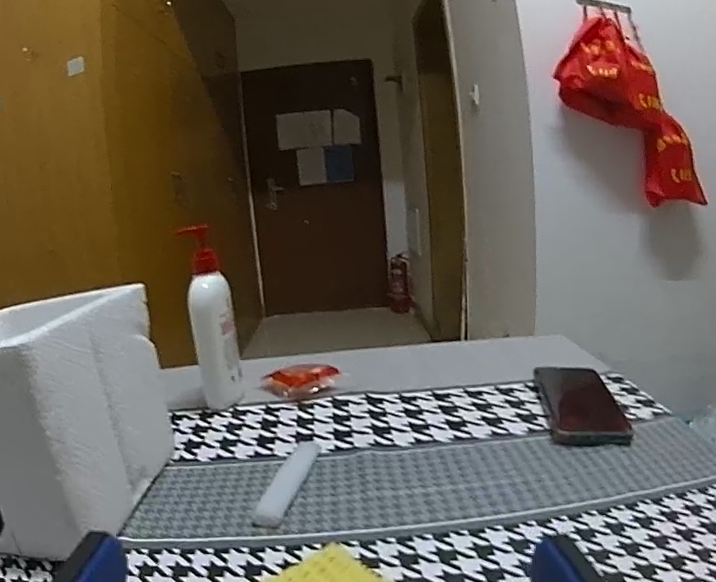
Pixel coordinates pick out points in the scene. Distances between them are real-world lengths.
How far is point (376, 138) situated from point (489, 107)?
2.28 m

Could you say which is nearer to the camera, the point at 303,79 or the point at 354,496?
the point at 354,496

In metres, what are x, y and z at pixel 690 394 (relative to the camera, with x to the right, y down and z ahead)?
(1.212, 0.306, 1.517)

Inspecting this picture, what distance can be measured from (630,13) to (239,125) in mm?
3046

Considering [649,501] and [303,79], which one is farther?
[303,79]

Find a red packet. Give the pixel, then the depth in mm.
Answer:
(302, 377), 537 mm

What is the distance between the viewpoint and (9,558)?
269 millimetres

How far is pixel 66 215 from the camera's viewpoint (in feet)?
4.75

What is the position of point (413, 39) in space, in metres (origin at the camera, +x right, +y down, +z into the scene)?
(0.347, -1.560, 2.806)

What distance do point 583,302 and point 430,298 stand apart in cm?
169.8

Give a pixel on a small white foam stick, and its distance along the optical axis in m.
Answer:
(288,486), 0.350 m

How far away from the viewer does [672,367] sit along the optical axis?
4.899ft

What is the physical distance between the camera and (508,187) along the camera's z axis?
1609 mm

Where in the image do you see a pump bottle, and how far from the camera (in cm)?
[214, 328], 50.6 cm

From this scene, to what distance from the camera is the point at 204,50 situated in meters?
2.70

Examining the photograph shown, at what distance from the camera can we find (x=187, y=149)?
2.30 m

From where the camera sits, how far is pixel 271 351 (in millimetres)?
3207

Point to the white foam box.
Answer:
(31, 418)

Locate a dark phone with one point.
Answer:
[582, 406]

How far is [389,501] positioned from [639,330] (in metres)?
1.45

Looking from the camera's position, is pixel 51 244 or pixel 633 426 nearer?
pixel 633 426

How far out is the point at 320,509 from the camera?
1.097ft
